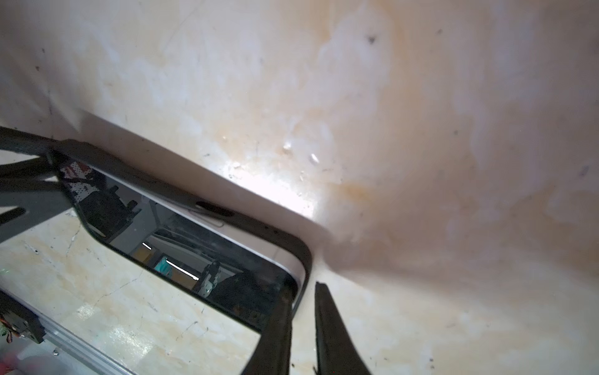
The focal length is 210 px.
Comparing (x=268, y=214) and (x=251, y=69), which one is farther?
(x=268, y=214)

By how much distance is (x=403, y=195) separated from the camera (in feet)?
0.260

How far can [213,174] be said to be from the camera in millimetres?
102

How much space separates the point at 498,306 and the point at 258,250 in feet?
0.333

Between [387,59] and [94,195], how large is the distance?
0.155 m

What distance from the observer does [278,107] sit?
0.261ft

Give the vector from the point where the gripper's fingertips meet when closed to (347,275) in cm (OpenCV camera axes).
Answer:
(2.2, -0.8, 0.9)

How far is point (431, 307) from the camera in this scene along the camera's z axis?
0.314 ft

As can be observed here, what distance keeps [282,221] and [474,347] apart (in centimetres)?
10.5

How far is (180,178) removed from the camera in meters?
0.110

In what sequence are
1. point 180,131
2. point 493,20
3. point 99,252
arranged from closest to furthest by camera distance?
1. point 493,20
2. point 180,131
3. point 99,252

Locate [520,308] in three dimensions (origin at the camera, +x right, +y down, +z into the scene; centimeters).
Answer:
(8.6, 4.7, 8.3)

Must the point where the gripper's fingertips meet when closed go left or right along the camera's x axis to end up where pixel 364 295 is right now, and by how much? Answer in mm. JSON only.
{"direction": "right", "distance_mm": 31}

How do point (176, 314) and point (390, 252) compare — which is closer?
point (390, 252)

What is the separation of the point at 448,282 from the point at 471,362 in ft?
0.159

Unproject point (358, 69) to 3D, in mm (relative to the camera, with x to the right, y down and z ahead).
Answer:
(17, -34, 67)

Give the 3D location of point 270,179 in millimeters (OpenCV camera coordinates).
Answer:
(-15, -1, 94)

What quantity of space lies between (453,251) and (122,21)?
0.515 feet

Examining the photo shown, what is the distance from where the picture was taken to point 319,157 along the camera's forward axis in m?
0.083

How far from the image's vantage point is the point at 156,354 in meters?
0.223

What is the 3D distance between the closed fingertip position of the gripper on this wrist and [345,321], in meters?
0.039

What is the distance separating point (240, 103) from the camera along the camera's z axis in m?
0.083

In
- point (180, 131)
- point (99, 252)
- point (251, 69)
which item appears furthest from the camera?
point (99, 252)

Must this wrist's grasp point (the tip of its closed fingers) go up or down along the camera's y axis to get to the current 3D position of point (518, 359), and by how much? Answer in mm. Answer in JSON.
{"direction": "down", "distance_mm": 23}

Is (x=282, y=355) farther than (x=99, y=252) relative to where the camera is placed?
No

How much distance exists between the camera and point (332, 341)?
0.209 ft

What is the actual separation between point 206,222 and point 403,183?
3.31 inches
